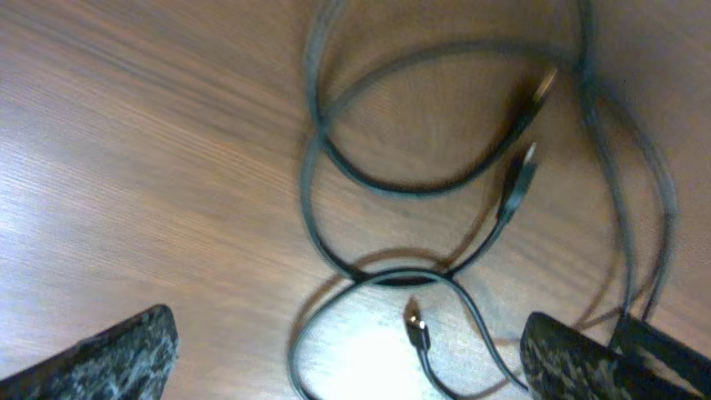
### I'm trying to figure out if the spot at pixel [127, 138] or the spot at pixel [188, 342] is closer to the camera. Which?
The nearer one is the spot at pixel [127, 138].

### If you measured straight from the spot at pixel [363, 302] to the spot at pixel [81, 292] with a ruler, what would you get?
Roughly 17.1 cm.

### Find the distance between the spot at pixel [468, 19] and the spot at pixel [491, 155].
That's roughly 8.1 cm.

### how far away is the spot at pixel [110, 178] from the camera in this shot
19.2 cm or so.

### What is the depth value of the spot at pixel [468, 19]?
19.9 cm.

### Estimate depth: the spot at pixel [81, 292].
20.9 cm, roughly.

